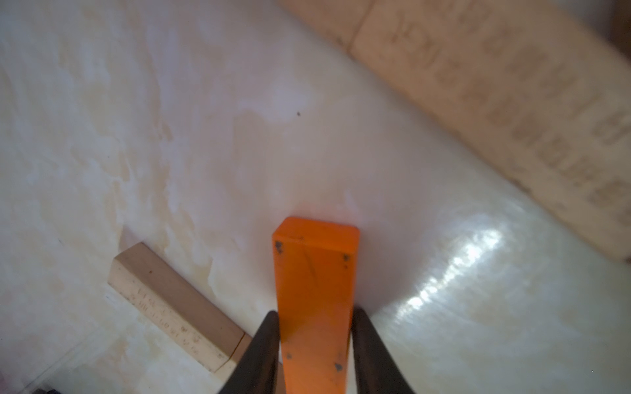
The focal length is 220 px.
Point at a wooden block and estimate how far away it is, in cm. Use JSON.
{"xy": [143, 278], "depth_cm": 11.2}
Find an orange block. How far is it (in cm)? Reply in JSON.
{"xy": [314, 247], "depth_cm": 7.2}
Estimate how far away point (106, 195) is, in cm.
11.8
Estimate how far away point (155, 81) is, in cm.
8.4
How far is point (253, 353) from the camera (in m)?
0.071
